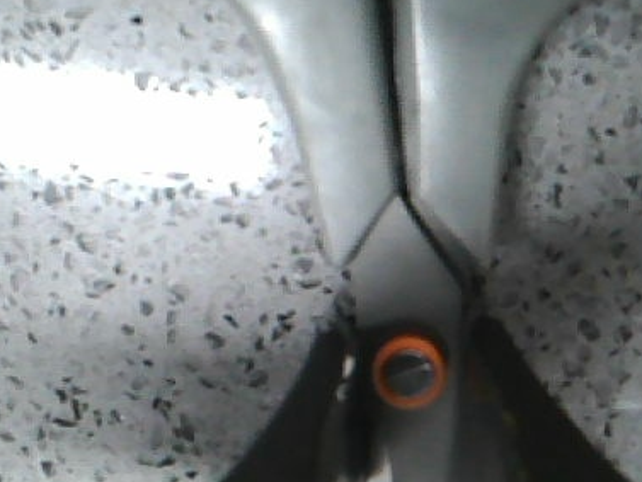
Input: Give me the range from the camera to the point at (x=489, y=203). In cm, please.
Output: around 11.0 cm
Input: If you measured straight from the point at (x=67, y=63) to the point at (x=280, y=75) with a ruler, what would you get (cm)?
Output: around 3.1 cm
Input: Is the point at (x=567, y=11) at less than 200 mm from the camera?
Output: yes
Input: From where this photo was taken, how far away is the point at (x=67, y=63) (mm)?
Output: around 116 mm
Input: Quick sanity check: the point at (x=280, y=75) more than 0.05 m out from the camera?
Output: yes
